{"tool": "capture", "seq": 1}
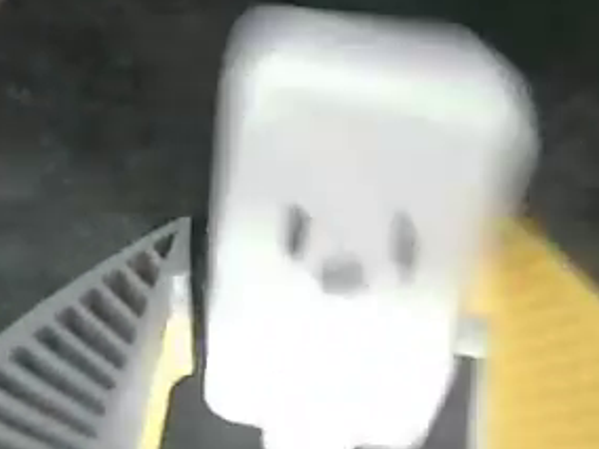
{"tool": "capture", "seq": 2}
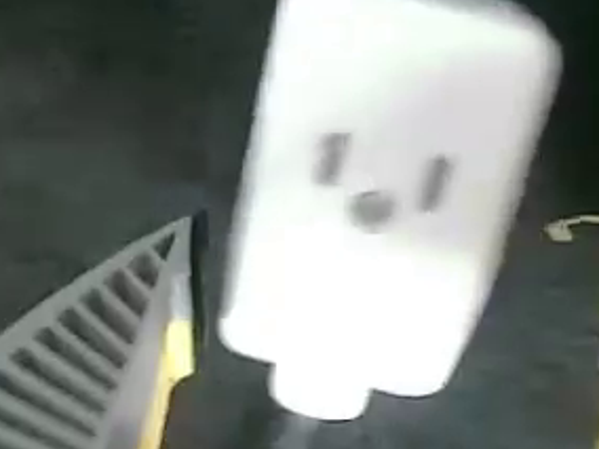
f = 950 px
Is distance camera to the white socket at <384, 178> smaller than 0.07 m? Nope
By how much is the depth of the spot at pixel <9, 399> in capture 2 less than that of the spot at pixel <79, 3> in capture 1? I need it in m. 0.038 m
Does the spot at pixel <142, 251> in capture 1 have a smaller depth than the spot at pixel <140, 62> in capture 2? Yep
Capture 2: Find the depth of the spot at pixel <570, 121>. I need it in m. About 0.140 m
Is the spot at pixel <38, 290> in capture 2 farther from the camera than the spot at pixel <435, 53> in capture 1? Yep
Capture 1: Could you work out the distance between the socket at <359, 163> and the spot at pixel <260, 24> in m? About 0.028 m
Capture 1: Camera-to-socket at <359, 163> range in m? About 0.114 m
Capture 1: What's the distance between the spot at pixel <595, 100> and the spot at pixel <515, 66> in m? About 0.012 m
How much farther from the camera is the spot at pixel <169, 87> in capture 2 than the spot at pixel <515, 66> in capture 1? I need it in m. 0.023 m
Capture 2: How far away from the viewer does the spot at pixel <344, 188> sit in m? About 0.126 m
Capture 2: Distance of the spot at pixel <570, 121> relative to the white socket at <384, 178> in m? About 0.033 m
